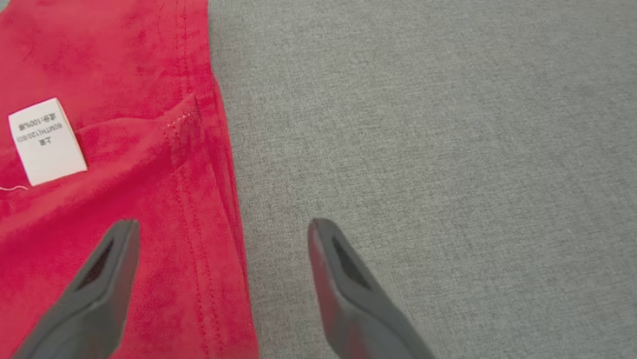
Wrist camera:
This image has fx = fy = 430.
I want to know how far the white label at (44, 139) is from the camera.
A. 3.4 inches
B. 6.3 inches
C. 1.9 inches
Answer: B. 6.3 inches
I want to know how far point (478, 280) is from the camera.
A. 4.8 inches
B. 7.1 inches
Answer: B. 7.1 inches
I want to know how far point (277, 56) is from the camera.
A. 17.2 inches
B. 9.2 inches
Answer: B. 9.2 inches
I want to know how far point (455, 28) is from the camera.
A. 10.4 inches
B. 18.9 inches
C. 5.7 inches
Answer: A. 10.4 inches
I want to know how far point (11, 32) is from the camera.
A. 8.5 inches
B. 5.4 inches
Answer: A. 8.5 inches
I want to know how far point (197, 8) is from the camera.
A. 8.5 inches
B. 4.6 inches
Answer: A. 8.5 inches
